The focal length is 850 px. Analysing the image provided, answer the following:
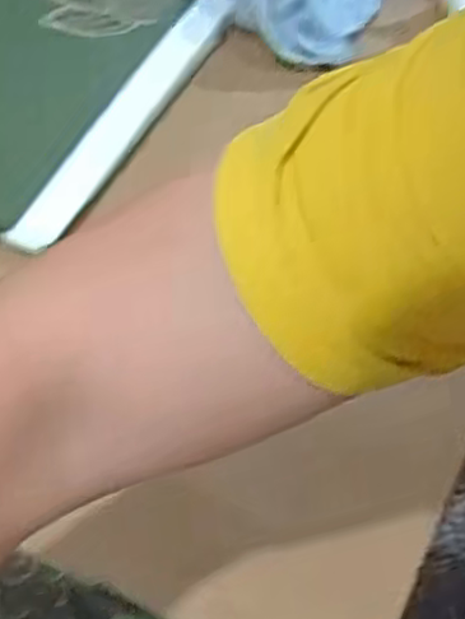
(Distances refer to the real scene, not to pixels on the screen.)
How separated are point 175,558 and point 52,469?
22.1 cm

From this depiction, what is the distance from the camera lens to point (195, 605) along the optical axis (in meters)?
0.456

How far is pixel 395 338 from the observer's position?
0.789 ft

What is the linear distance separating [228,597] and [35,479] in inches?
9.16

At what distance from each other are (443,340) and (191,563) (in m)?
0.268

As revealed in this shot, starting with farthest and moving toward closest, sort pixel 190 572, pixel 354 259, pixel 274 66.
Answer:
pixel 274 66 → pixel 190 572 → pixel 354 259

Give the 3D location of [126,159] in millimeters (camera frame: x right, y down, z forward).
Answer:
(-86, -117, 692)

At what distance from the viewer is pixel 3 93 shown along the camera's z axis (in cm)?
76.0

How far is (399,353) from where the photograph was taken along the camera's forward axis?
245 millimetres

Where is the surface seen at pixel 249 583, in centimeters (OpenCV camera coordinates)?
(1.0, 15.4, 46.7)

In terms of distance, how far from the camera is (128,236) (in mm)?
261

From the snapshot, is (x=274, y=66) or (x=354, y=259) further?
(x=274, y=66)

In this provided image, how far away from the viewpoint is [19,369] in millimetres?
251

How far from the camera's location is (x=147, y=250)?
25.4 centimetres

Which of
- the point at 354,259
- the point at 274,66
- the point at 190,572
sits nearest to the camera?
the point at 354,259

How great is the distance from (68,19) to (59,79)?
50 millimetres

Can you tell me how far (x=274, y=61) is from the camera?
755 millimetres

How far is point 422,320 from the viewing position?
23.9 centimetres

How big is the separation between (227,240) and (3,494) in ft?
0.355

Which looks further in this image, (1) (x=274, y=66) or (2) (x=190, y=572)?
(1) (x=274, y=66)

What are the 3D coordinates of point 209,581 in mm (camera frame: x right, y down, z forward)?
(-12, 152, 463)

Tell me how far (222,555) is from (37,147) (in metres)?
0.505
